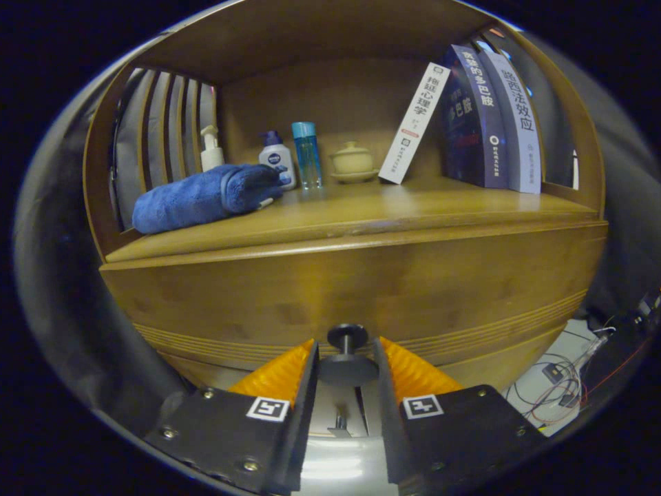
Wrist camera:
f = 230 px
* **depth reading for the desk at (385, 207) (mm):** 153
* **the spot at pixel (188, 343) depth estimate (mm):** 174
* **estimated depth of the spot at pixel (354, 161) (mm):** 334
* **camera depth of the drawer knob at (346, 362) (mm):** 103
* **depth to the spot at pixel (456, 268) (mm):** 120
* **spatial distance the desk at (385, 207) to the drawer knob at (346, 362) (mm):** 117
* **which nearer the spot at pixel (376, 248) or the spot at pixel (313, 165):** spot at pixel (376, 248)
